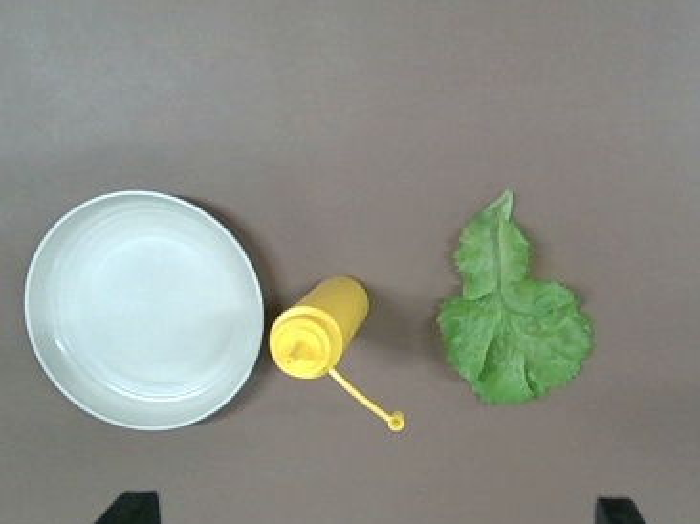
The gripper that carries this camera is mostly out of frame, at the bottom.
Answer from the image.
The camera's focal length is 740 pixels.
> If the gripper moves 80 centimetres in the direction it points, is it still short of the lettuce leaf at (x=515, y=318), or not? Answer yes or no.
No
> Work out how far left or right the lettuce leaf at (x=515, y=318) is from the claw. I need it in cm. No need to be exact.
Approximately 8 centimetres right.
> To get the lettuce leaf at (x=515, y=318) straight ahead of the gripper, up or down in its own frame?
Shift down.
